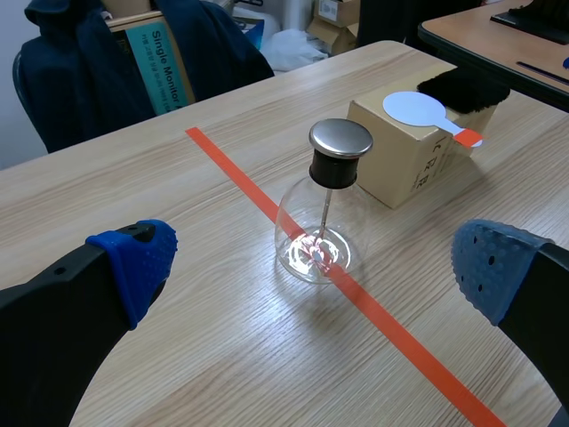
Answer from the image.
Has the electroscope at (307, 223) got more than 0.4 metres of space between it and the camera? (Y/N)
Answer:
N
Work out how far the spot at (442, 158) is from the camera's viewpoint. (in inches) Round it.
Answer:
approximately 17 inches
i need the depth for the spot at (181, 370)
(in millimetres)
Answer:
approximately 298 millimetres
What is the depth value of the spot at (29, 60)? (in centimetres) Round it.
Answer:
approximately 54 centimetres
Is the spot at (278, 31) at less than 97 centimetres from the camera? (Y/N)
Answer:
N
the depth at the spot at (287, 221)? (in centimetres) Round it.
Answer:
approximately 32 centimetres
